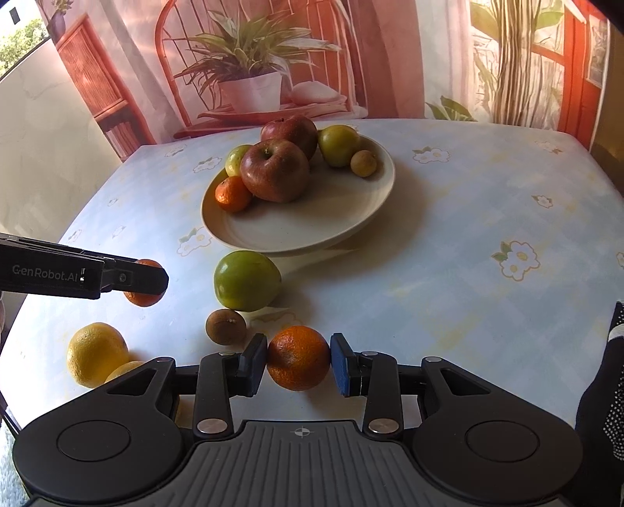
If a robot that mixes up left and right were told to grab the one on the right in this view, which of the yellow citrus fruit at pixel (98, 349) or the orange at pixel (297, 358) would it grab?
The yellow citrus fruit.
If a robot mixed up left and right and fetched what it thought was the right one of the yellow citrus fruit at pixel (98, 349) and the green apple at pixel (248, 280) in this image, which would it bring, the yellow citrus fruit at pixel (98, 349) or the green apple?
The yellow citrus fruit.
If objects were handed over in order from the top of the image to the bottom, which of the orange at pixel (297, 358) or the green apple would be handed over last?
The orange.
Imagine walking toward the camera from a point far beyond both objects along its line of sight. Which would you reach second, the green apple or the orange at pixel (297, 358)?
The orange.
